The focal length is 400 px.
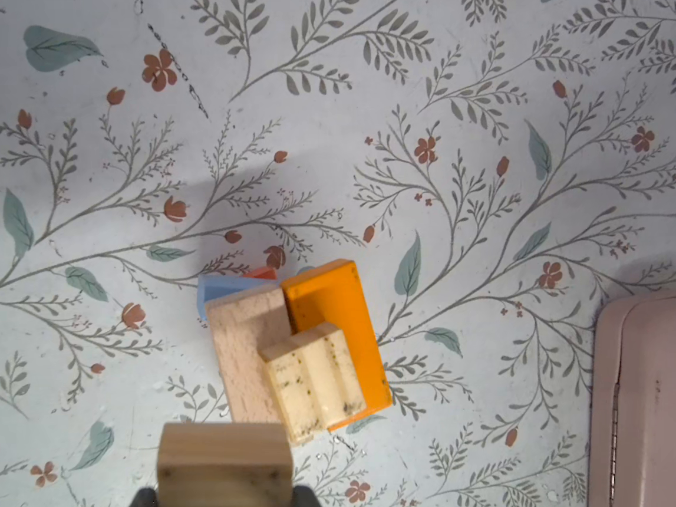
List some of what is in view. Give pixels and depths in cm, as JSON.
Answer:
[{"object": "plain wood block", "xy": [224, 480], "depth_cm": 8.1}, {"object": "wood blocks", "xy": [330, 332], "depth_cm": 13.7}]

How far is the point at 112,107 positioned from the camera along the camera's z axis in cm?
16.9

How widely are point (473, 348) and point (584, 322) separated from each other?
0.08 metres

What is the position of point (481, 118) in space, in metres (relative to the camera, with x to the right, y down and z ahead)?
(0.072, -0.067, 0.249)

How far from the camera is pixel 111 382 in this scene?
174 millimetres

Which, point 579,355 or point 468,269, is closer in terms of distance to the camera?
point 468,269

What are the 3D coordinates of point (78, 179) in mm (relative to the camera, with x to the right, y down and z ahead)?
(-120, -33, 164)

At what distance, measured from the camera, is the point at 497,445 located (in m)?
0.27

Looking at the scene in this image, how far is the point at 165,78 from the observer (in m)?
0.18

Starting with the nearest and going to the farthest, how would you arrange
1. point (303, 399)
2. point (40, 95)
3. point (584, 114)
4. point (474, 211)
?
1. point (303, 399)
2. point (40, 95)
3. point (474, 211)
4. point (584, 114)

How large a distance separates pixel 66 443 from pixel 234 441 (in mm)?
144

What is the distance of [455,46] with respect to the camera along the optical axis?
0.786ft

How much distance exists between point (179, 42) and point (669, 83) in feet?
0.92

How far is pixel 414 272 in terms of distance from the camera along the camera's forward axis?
24.0cm

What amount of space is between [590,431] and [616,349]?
5.5 centimetres

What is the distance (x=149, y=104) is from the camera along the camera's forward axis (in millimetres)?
176

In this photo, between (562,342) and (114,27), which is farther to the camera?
(562,342)

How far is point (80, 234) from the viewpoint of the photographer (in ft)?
0.54
